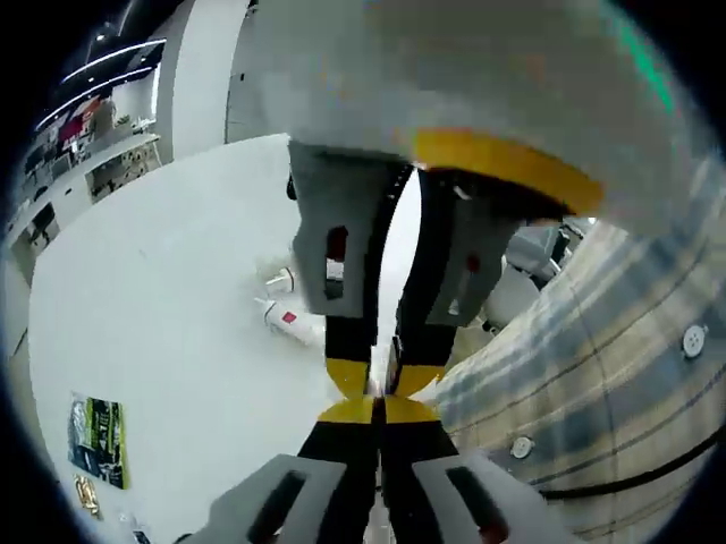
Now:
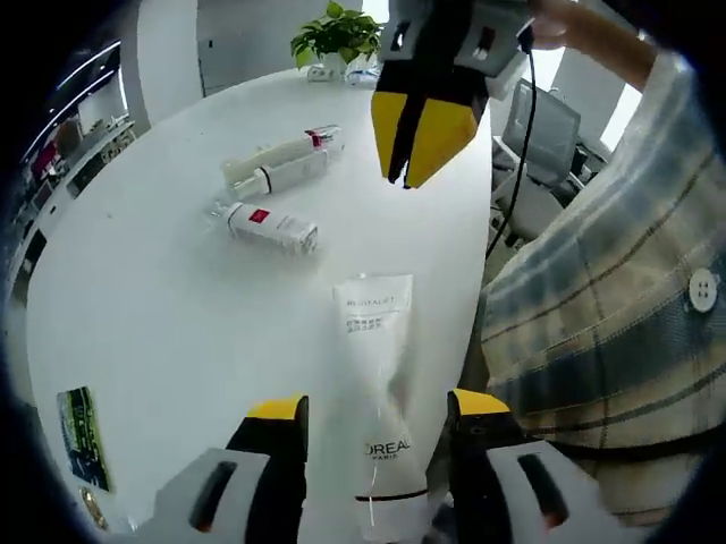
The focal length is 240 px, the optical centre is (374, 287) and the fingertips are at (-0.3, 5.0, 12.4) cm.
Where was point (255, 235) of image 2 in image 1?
[285, 332]
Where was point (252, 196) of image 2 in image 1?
[279, 291]
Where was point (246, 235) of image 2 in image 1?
[278, 328]
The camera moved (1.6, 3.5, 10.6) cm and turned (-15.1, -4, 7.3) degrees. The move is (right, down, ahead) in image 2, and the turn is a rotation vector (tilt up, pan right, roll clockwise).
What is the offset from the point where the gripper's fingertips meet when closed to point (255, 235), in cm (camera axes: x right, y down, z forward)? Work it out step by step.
Match in image 1: (285, 332)
Lens distortion: too large to triangulate
Depth ≈ 18.5 cm
Right of the camera ≈ -10.2 cm
Down from the camera ≈ -4.5 cm
From the fingertips = (right, down, depth) − fingertips = (-10.2, -4.5, 18.5) − (-0.3, 5.0, 12.4) = (-9.9, -9.5, 6.1) cm
Between the fingers? no
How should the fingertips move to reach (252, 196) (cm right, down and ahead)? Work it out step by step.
Match in image 1: (279, 291)
Lens distortion: too large to triangulate
Depth ≈ 22.5 cm
Right of the camera ≈ -13.3 cm
Down from the camera ≈ -9.9 cm
From the fingertips = (right, down, depth) − fingertips = (-13.3, -9.9, 22.5) − (-0.3, 5.0, 12.4) = (-13.0, -14.9, 10.1) cm
Between the fingers? no
